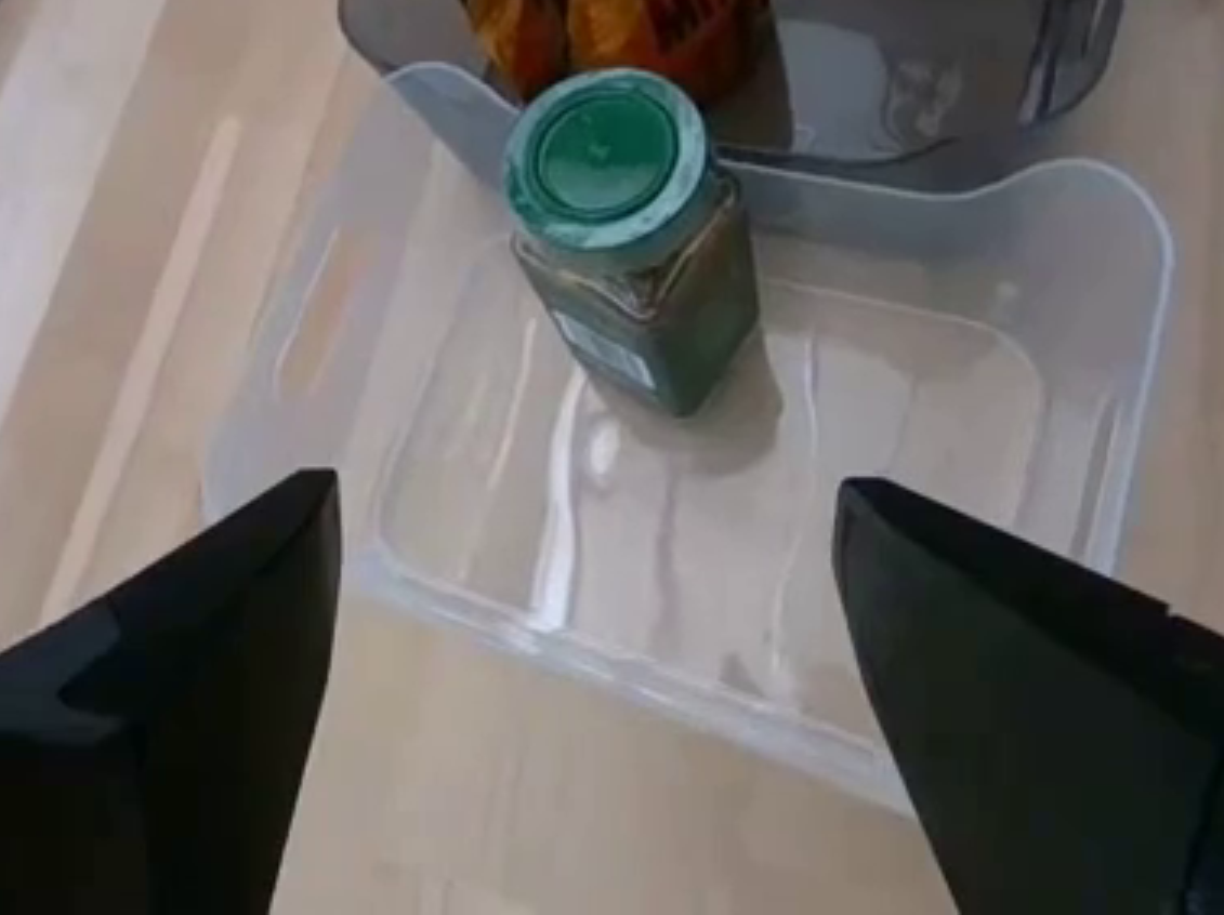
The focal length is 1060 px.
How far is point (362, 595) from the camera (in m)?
0.32
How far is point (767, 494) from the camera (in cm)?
29.7
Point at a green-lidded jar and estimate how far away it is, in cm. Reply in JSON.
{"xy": [634, 248], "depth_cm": 22.0}
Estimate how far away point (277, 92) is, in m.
0.41
